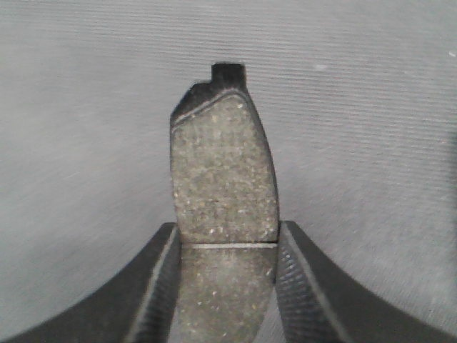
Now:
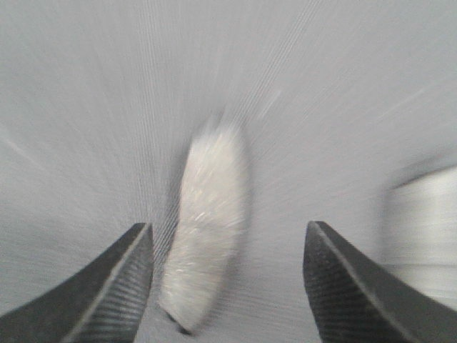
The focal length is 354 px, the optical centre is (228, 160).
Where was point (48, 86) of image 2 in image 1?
[114, 67]
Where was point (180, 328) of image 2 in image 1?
hidden
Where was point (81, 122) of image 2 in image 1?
[143, 97]
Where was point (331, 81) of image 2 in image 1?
[390, 28]
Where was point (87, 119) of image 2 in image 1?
[149, 94]
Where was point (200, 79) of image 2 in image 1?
[252, 43]
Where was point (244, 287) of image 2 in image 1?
hidden
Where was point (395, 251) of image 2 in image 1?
out of view
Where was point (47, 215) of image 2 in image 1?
[117, 186]
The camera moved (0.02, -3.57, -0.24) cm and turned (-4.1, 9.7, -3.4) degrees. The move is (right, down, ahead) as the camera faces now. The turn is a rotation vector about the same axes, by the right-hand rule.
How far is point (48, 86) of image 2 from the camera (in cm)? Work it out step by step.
Same point in image 1: (114, 67)
Lens distortion: small
Corrected for the turn = (114, 67) rotated by (4.1, -9.7, 3.4) degrees = (47, 22)
Parallax in y = 22 − 86 = -64 px
Pixels from centre = 22 − 160 = -138 px
Depth = (focal length × move down − pixels from centre × move ahead) / parallax = (354 × (-3.57) − (-138) × (-0.24)) / (-64) = (-1263.78 − 33.12) / (-64) = -1296.9 / (-64) = 20.3 cm
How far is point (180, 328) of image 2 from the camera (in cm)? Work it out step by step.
Same point in image 1: hidden, so can't triangulate
Estimated depth ≈ 20.0 cm
